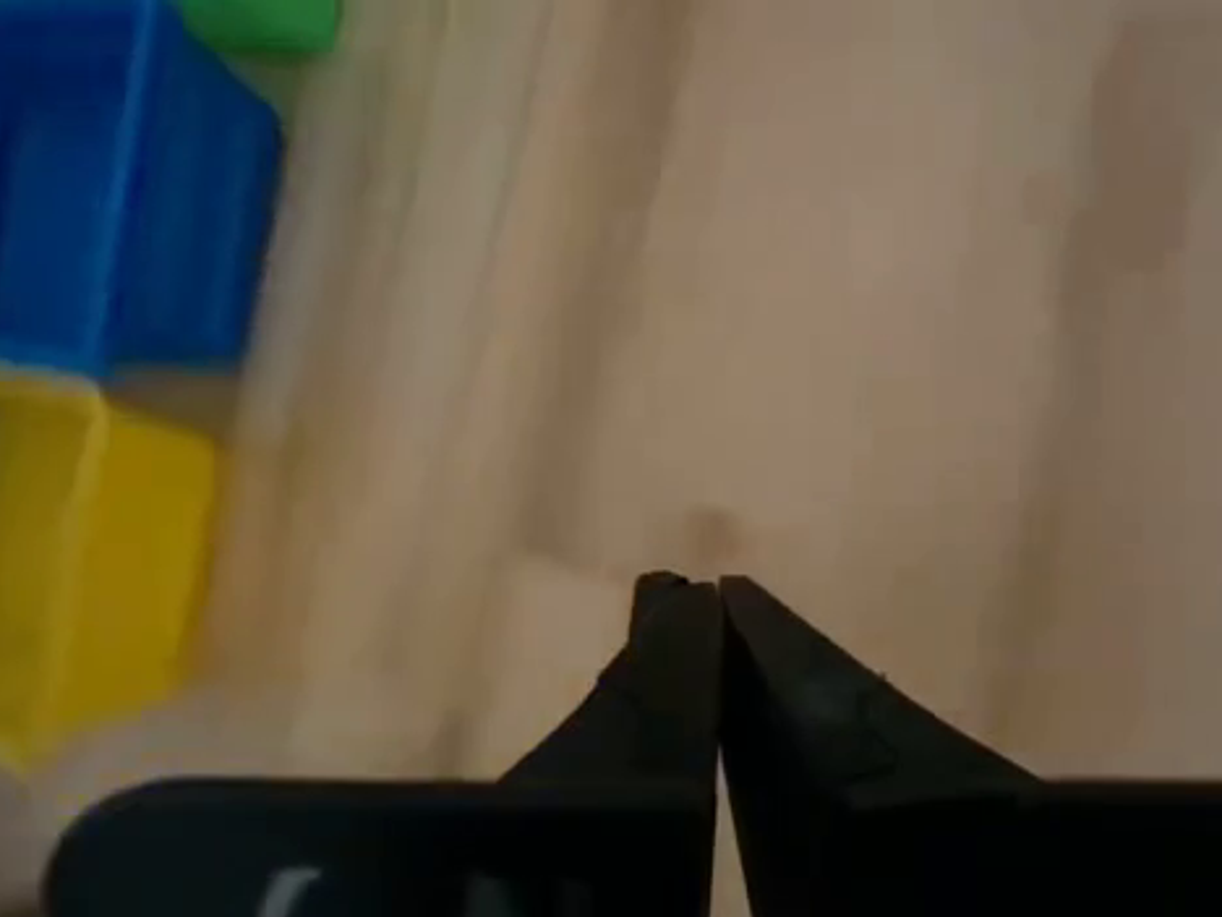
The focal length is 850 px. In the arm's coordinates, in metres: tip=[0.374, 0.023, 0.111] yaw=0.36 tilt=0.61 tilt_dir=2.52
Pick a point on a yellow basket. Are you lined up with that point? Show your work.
Yellow basket: pixel (11, 505)
Where the gripper would land, going straight down: (861, 615)
Offset right in the image ≈ -0.327 m
Offset up in the image ≈ 0.044 m
Image right, in the arm's axes = (cos(yaw), sin(yaw)) = (cos(0.36), sin(0.36)) = (0.936, 0.352)
Image up, in the arm's axes = (-sin(yaw), cos(yaw)) = (-0.352, 0.936)
Move = offset right * image right + offset up * image up = -0.327 * (0.936, 0.352) + 0.044 * (-0.352, 0.936) = (-0.322, -0.074) m
New position = tip + move = (0.374, 0.023) + (-0.322, -0.074) = (0.052, -0.051) m
Distance to move = sqrt((-0.322)^2 + (-0.074)^2) = 0.330 m
Lined up (within 0.02 m)? 0.330 >= 0.02, so no
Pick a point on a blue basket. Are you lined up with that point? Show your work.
Blue basket: pixel (53, 147)
Where the gripper would land, going straight down: (861, 615)
Offset right in the image ≈ -0.314 m
Offset up in the image ≈ 0.191 m
Image right, in the arm's axes = (cos(yaw), sin(yaw)) = (cos(0.36), sin(0.36)) = (0.936, 0.352)
Image up, in the arm's axes = (-sin(yaw), cos(yaw)) = (-0.352, 0.936)
Move = offset right * image right + offset up * image up = -0.314 * (0.936, 0.352) + 0.191 * (-0.352, 0.936) = (-0.361, 0.068) m
New position = tip + move = (0.374, 0.023) + (-0.361, 0.068) = (0.013, 0.091) m
Distance to move = sqrt((-0.361)^2 + 0.068^2) = 0.367 m
Lined up (within 0.02 m)? 0.367 >= 0.02, so no
